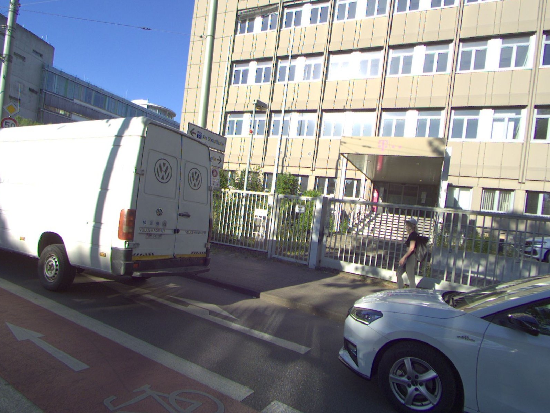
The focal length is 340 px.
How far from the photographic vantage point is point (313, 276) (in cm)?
863

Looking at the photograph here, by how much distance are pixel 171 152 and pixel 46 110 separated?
68473 millimetres

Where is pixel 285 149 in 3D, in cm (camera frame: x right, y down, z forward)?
(89, -466, 2931)

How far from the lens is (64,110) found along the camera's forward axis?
6181cm

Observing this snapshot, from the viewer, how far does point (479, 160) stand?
23376mm

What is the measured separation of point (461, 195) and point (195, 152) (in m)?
23.4

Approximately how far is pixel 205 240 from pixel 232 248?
5371 millimetres

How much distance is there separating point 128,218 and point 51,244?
207 cm

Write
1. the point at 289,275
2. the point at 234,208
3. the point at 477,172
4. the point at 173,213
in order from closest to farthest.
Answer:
the point at 173,213, the point at 289,275, the point at 234,208, the point at 477,172

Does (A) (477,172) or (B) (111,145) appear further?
(A) (477,172)

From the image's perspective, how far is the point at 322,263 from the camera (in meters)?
9.63

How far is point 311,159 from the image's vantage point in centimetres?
2813

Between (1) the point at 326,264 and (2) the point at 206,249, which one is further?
(1) the point at 326,264

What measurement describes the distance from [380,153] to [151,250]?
45.0 feet

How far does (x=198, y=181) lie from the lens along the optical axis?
562 centimetres

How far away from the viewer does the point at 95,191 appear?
15.3 feet

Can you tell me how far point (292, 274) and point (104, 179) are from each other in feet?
17.5

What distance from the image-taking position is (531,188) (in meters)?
22.0

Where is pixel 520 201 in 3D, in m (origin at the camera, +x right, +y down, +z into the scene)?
(15.70, -0.31, 22.18)

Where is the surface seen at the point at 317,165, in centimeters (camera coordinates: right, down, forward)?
(343, -321, 2787)

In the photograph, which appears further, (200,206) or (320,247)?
(320,247)

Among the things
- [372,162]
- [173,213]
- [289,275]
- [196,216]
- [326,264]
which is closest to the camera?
[173,213]

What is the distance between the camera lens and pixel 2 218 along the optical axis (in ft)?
18.4
